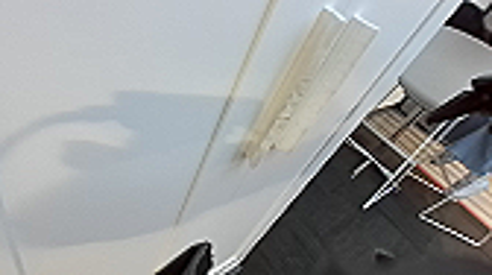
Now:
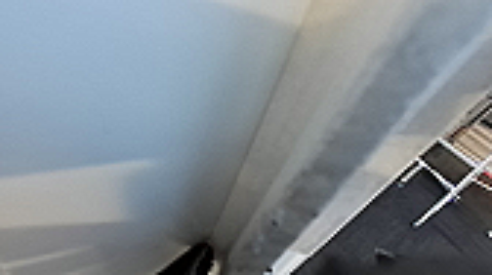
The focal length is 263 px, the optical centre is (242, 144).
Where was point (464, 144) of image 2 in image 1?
[401, 142]
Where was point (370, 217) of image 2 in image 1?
[327, 200]
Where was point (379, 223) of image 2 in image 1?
[334, 206]
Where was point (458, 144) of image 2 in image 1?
[397, 143]
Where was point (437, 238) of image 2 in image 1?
[380, 218]
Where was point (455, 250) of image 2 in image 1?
[393, 227]
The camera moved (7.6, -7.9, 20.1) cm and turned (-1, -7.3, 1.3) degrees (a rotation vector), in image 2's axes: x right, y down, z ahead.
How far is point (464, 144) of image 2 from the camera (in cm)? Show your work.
Match in image 1: (401, 142)
Lens distortion: small
Corrected for the turn = (401, 142) rotated by (1, 7.3, -1.3) degrees = (451, 133)
Disparity in x = 451 - 464 = -13 px
Pixels from centre = 451 - 242 = 209 px
Depth = (focal length * move right - pixels from centre * move ahead) / disparity = (263 * 7.6 - 209 * 20.1) / (-13) = (1998.8 - 4200.9) / (-13) = -2202.1 / (-13) = 169.4 cm
